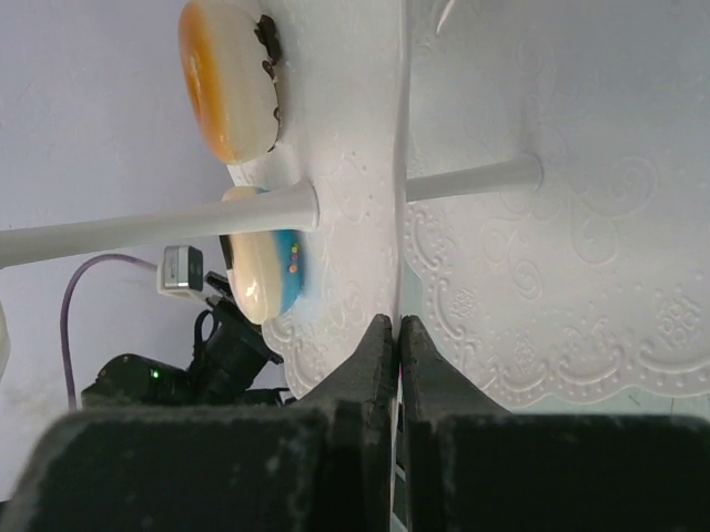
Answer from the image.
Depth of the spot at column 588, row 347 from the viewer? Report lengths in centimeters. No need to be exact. 24 centimeters
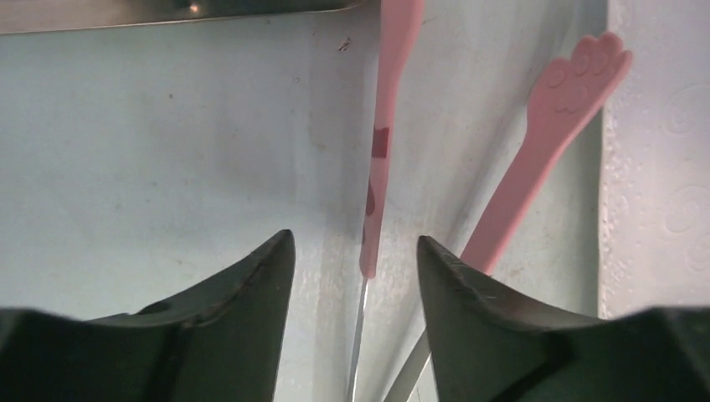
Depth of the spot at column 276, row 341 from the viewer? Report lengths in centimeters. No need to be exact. 13 centimeters
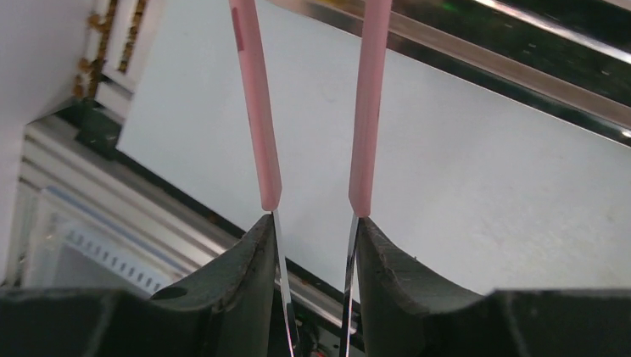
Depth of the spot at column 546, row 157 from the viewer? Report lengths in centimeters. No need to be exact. 24 centimeters
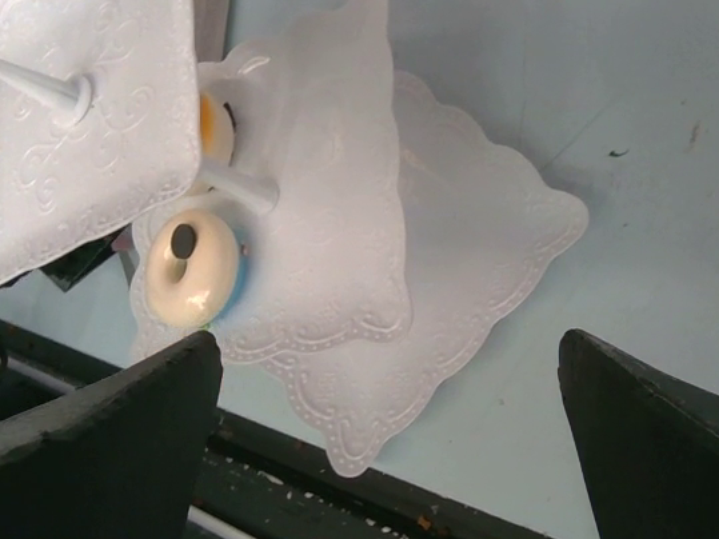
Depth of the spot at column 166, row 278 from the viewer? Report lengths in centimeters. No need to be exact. 33 centimeters
